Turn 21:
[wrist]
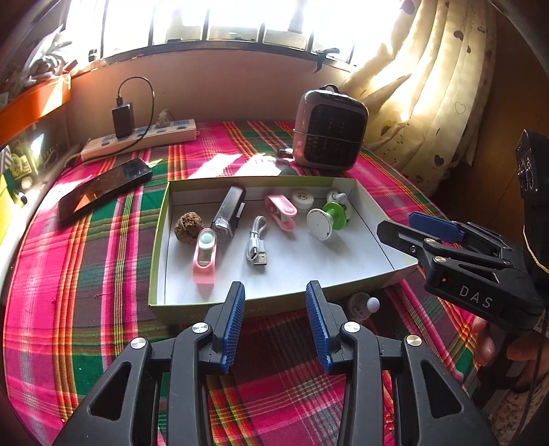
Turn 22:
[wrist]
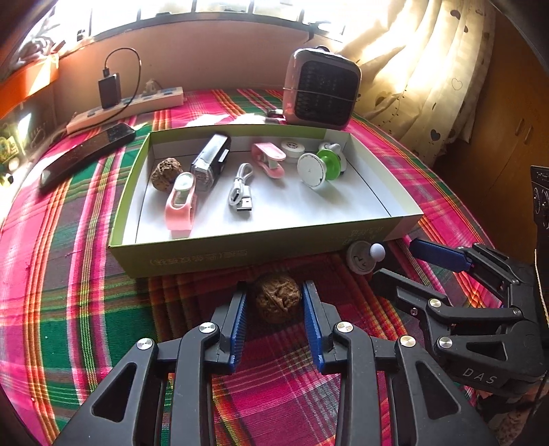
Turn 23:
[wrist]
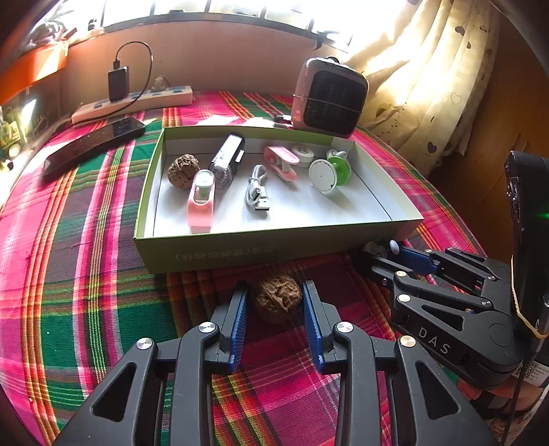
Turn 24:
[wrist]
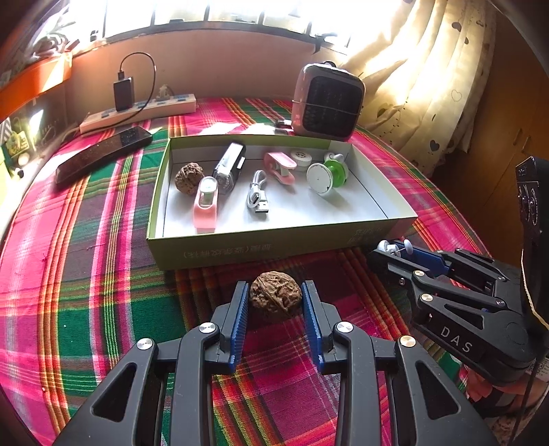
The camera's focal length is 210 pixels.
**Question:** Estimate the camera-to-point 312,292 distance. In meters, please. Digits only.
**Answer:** 0.103

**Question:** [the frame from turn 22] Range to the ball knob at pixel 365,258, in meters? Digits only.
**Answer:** 0.139

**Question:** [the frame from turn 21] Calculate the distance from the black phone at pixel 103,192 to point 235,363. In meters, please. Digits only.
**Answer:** 0.262

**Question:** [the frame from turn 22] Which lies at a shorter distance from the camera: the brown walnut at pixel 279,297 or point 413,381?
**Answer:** point 413,381

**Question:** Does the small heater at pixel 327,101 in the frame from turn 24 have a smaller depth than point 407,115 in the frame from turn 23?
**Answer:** yes

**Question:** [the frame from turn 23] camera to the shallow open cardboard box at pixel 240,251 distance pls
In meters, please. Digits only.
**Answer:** 0.120

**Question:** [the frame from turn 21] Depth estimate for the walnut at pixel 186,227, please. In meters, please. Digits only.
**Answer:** 0.174

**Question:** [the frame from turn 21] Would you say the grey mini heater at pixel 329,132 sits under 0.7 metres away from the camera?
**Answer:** yes

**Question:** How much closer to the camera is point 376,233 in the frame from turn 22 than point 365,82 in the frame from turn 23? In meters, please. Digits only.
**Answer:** 0.095

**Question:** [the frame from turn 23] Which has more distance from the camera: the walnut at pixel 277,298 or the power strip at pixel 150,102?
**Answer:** power strip

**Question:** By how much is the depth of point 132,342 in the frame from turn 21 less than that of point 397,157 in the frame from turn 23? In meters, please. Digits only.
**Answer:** 0.322

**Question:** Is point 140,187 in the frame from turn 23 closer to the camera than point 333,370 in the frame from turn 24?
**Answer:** no

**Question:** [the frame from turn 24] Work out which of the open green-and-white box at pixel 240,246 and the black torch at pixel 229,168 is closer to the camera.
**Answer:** open green-and-white box

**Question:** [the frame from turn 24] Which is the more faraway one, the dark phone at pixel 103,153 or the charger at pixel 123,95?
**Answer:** charger

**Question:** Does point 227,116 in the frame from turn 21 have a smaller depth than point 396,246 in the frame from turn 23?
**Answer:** no

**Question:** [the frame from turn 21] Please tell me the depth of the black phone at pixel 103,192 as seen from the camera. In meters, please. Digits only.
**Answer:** 0.209

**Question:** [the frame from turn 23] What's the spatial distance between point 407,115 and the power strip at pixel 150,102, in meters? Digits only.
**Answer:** 0.769

